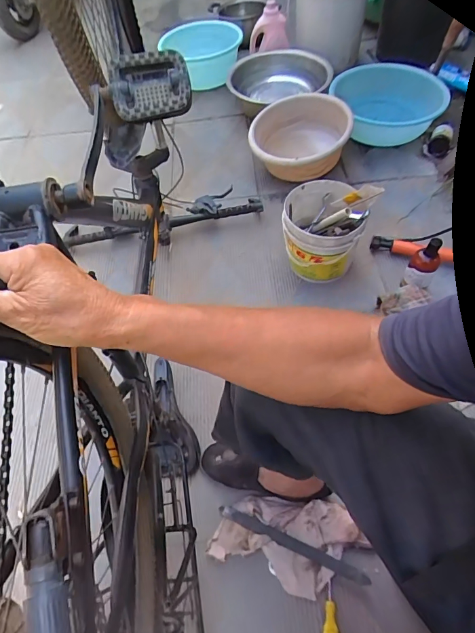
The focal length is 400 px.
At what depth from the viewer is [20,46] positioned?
219.5 centimetres

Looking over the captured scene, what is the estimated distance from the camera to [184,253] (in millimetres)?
1174

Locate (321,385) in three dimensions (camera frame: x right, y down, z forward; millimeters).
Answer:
(73, 60, 346)

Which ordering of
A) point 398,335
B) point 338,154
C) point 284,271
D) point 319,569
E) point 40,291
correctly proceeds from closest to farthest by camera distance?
point 40,291, point 398,335, point 319,569, point 284,271, point 338,154

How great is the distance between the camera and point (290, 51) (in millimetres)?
1538

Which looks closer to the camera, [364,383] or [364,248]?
[364,383]

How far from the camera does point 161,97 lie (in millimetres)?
470

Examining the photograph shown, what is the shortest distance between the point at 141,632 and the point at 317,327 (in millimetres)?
502

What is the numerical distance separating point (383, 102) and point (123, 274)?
108.0 centimetres

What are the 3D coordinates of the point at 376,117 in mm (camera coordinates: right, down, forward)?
(469, -674, 1348)

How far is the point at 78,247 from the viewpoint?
3.922 ft

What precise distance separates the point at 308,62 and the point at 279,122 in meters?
0.463

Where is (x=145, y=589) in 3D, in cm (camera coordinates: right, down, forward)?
(-13.2, 39.2, 57.1)

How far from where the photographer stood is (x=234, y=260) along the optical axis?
113.4 cm

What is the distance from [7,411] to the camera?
0.424 meters

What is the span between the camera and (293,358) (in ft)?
1.109

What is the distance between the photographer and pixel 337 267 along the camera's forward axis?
102.3cm

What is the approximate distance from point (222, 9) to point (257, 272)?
4.751ft

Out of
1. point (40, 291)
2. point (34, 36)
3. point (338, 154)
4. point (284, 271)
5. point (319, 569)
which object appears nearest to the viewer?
point (40, 291)

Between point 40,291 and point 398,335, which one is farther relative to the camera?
point 398,335

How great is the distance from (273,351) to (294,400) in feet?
0.188

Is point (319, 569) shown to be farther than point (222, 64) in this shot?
No

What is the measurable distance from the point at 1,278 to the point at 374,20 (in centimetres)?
185.7
